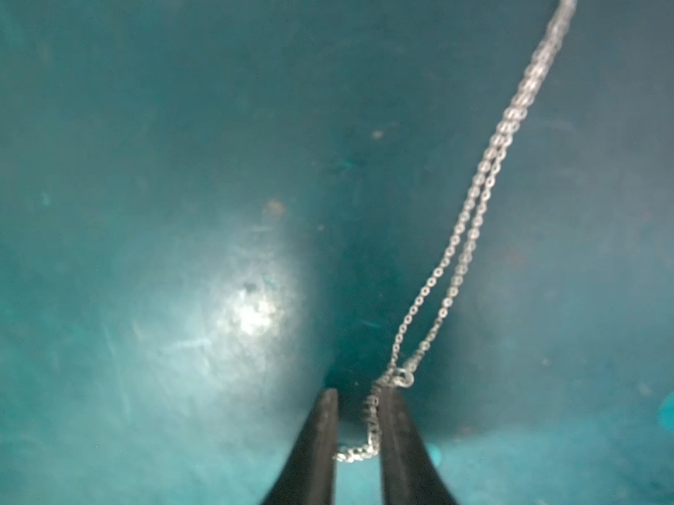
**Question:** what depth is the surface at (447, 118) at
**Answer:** ~0.073m

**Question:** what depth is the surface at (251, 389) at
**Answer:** ~0.097m

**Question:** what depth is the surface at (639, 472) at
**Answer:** ~0.099m

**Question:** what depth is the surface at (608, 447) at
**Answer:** ~0.096m

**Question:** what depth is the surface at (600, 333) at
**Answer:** ~0.086m

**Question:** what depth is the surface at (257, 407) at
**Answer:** ~0.099m

